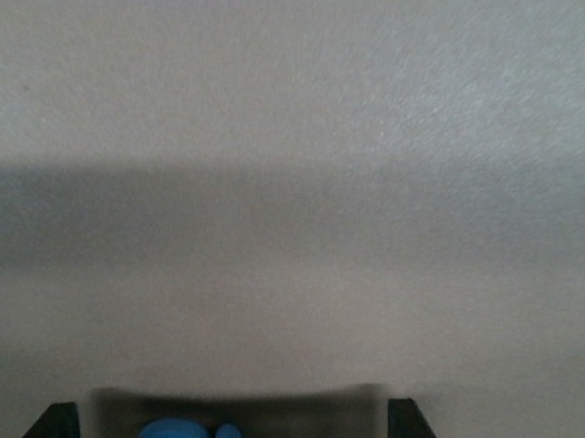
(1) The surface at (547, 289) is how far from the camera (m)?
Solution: 0.155
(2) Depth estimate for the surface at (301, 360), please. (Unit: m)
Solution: 0.154
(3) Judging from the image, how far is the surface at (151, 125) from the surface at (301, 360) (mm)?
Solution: 80
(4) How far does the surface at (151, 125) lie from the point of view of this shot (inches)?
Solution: 5.7
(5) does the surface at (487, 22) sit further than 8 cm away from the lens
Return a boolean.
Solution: True
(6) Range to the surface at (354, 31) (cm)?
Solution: 14.4
